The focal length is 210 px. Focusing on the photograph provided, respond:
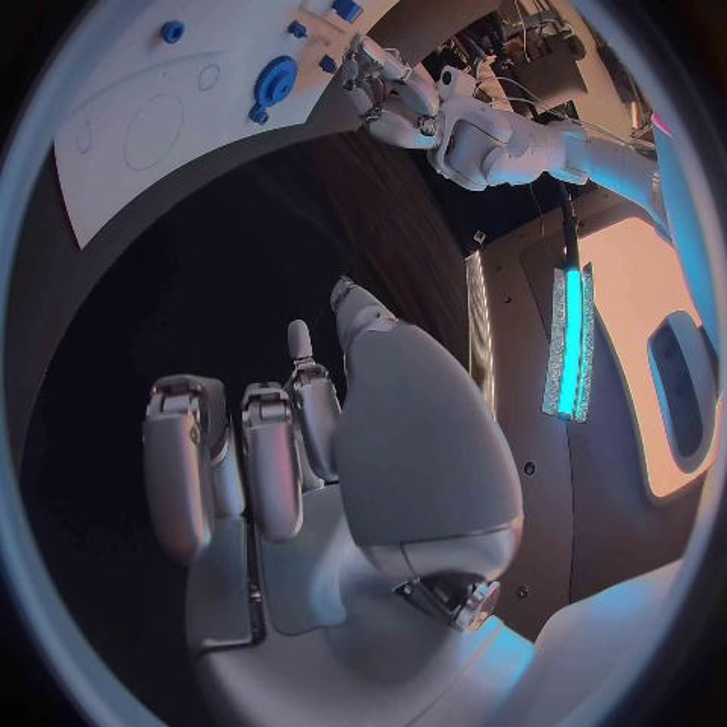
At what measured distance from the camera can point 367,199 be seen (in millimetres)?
1117

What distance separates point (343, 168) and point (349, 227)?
38.0 cm

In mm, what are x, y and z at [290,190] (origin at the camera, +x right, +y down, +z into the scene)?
(-270, -557, 688)

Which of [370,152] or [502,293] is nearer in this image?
[370,152]

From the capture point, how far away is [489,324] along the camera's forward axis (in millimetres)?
2153

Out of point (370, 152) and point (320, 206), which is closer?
point (320, 206)

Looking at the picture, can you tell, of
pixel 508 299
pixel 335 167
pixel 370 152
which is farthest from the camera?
pixel 508 299

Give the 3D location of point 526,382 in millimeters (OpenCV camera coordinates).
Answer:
(1508, 138, 1461)

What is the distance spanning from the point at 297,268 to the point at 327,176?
538 mm

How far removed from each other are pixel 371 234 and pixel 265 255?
685mm

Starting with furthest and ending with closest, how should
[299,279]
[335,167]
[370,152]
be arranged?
[370,152] → [335,167] → [299,279]

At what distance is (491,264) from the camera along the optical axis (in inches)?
106.00

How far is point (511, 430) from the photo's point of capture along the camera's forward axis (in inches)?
54.00

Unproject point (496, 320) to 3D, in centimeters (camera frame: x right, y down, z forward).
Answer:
(165.7, -41.0, 210.2)

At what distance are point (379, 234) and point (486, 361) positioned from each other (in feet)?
5.113

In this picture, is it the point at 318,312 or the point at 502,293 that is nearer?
the point at 318,312

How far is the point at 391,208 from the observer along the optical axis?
4.397 ft

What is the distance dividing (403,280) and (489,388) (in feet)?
4.083

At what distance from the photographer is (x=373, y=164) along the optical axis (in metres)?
1.300

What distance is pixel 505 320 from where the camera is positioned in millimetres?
1991

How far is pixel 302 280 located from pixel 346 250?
30.3cm

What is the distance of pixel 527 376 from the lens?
4.839 ft

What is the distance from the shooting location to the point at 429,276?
158.6cm
